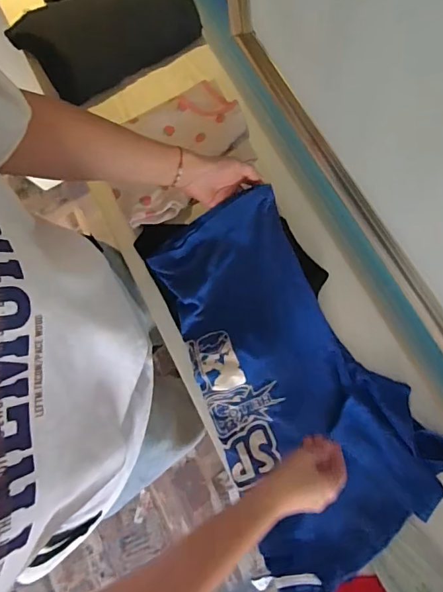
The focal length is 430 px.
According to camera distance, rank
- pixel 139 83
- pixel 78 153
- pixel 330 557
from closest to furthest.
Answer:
pixel 78 153 → pixel 330 557 → pixel 139 83

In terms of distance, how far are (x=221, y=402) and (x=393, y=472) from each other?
0.265 meters

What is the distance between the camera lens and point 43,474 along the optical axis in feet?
0.830

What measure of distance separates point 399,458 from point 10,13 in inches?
45.82

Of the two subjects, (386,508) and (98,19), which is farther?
(98,19)

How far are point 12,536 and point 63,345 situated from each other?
3.76 inches

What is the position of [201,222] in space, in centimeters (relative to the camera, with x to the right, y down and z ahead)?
(-3.1, -12.4, 72.4)

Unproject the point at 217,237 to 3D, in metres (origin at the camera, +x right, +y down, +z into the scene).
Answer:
(-0.005, -0.100, 0.721)

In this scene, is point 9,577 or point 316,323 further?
point 316,323

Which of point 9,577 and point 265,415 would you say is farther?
point 265,415

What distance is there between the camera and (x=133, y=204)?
0.747 m

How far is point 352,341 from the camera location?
2.531 ft

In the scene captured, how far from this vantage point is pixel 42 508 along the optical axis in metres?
0.256

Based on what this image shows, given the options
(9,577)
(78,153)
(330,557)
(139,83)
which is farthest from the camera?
(139,83)

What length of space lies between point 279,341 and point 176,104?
0.493 meters

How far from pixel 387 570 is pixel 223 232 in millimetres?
537

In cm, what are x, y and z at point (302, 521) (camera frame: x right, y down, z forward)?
(11.7, 31.2, 64.4)

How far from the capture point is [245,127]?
776 mm

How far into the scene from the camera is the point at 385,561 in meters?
0.631

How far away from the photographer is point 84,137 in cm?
48.4

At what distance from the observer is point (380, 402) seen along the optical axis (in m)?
0.648

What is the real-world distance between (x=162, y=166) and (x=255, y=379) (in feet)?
1.118

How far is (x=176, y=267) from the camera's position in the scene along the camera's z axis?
2.366ft
